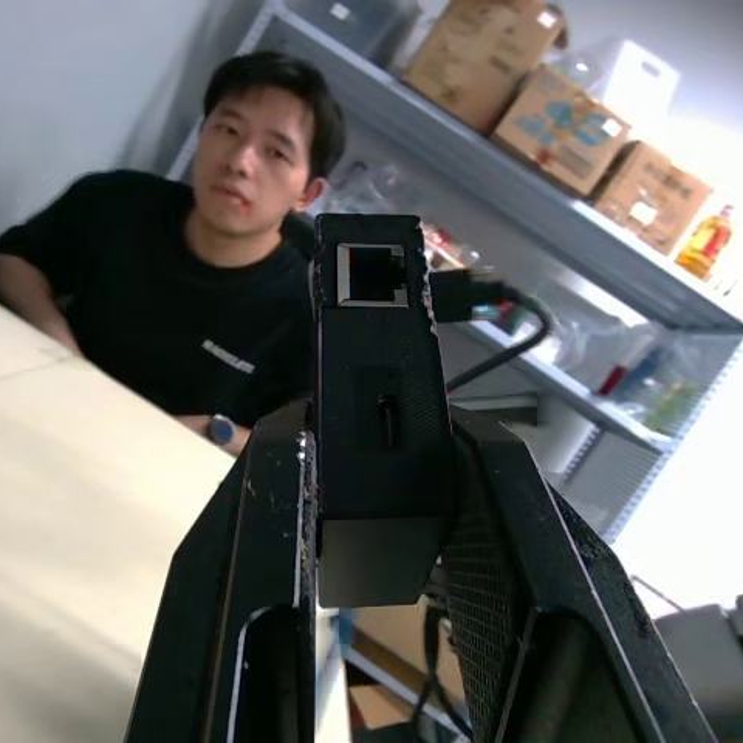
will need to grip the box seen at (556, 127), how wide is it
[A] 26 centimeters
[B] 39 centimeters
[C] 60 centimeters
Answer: [A] 26 centimeters
